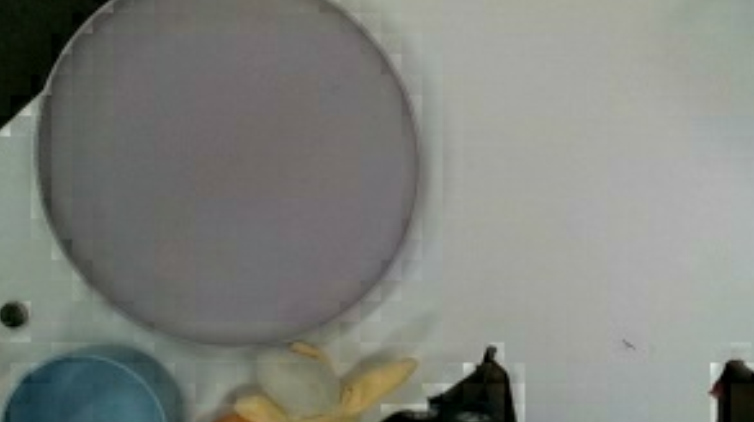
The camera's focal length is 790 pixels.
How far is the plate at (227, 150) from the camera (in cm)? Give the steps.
Actual size ≈ 24.3 cm
Opposite edges: (37, 155), (418, 155)
Apparent size = 418 - 37 = 381 px
Distance from the camera = focal length * actual size / apparent size = 790 * 24.3 / 381 = 50.4 cm
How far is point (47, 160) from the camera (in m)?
0.508
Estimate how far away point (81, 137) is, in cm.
51.3
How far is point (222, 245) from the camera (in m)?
0.529
